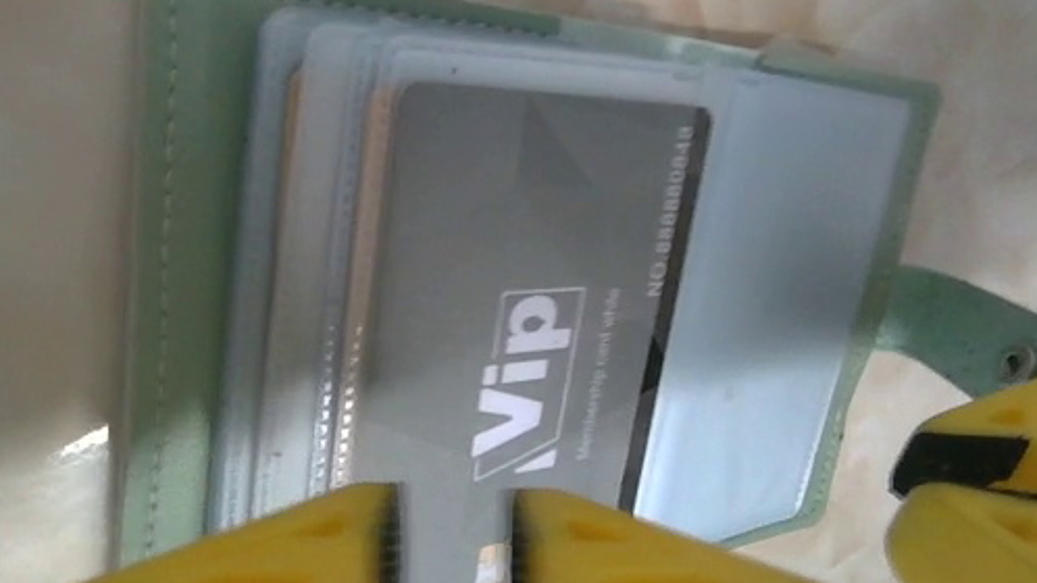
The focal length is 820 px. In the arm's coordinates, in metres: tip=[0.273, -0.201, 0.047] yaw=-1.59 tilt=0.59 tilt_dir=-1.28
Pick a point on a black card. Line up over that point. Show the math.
Black card: at (525, 300)
Going straight down, the gripper lands at: (367, 436)
Error right in the picture ≈ 0.025 m
Error up in the picture ≈ 0.015 m
Picture right, in the arm's axes = (cos(yaw), sin(yaw)) = (cos(-1.59), sin(-1.59)) = (-0.019, -1.000)
Picture up, in the arm's axes = (-sin(yaw), cos(yaw)) = (1.000, -0.019)
Move = error right × picture right + error up × picture up = 0.025 × (-0.019, -1.000) + 0.015 × (1.000, -0.019) = (0.015, -0.025) m
Target = tip + move = (0.273, -0.201) + (0.015, -0.025) = (0.288, -0.226) m
Length of the move = √(0.015² + (-0.025)²) = 0.029 m
Lined up before moving (within 0.02 m)? 0.029 ≥ 0.02, so no
